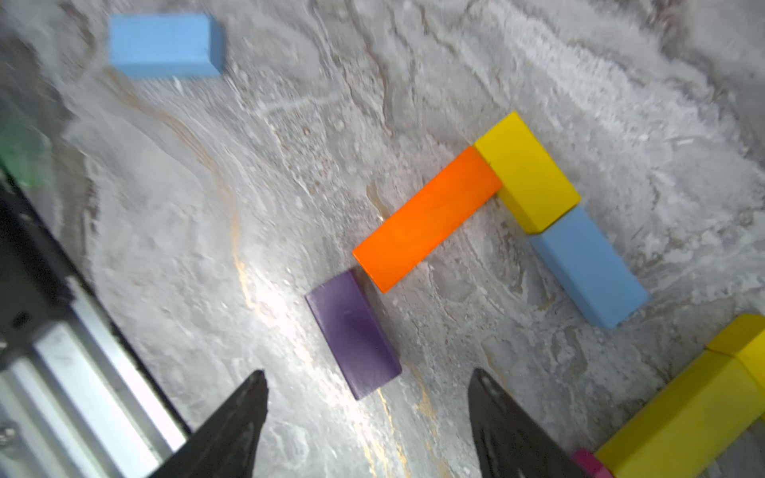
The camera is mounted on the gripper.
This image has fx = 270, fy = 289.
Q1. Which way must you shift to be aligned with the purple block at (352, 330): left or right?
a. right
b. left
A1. b.

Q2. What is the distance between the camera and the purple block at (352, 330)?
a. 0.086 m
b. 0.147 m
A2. b.

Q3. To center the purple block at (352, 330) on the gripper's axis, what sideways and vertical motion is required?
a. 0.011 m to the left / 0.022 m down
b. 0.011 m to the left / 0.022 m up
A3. a.

